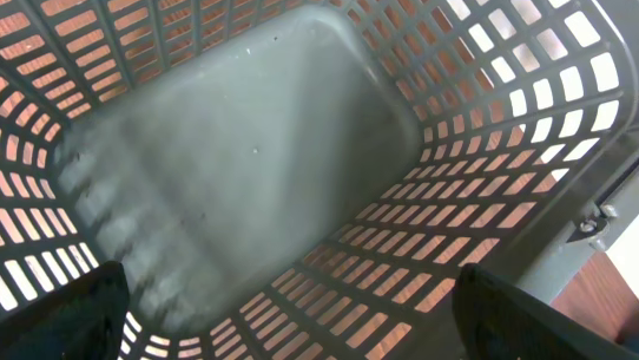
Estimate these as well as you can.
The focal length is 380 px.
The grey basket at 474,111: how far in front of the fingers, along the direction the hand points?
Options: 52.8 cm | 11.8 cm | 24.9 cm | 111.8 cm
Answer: 24.9 cm
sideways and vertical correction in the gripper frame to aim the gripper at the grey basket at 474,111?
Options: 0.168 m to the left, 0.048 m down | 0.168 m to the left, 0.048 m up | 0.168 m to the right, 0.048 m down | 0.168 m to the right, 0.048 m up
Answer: 0.168 m to the right, 0.048 m down
